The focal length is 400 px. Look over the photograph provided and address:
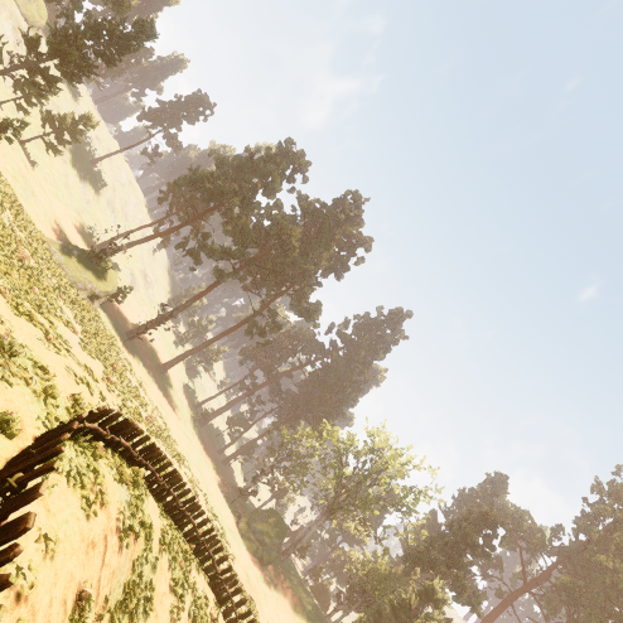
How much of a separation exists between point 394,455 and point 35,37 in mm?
54076

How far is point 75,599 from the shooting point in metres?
7.70

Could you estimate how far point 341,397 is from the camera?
68398 mm

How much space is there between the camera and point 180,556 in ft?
52.7

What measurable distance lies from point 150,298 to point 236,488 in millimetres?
37720

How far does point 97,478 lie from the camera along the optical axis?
952 centimetres

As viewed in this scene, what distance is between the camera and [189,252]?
4767 cm

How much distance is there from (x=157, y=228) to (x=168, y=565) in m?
54.2

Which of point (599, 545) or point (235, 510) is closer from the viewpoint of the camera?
point (235, 510)

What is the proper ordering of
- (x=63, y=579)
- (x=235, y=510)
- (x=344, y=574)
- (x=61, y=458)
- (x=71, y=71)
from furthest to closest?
(x=344, y=574)
(x=235, y=510)
(x=71, y=71)
(x=61, y=458)
(x=63, y=579)

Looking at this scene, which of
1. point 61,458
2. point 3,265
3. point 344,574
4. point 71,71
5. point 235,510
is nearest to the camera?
point 61,458

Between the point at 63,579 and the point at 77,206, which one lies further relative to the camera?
the point at 77,206

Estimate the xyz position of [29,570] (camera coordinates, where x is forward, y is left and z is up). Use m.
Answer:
(6.15, 4.61, -4.24)

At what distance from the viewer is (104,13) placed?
6527 centimetres

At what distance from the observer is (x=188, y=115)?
2730 inches

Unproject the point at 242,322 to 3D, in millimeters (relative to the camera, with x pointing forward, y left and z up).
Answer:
(57059, 10019, -1584)

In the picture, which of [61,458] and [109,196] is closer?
[61,458]

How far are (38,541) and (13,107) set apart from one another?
58856 millimetres

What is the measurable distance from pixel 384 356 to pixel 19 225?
60780 millimetres

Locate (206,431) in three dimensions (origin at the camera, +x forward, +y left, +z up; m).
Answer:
(69.18, 18.68, -21.21)

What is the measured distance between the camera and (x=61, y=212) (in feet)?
156

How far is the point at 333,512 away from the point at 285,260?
33262mm

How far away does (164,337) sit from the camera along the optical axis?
2797 inches
